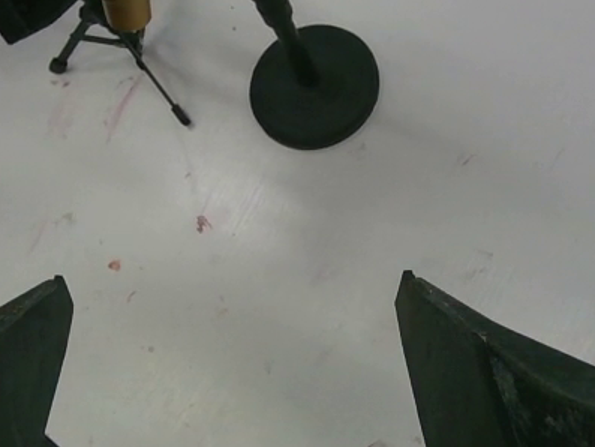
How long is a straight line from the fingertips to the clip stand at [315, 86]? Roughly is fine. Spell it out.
Three hundred eighty-six millimetres.
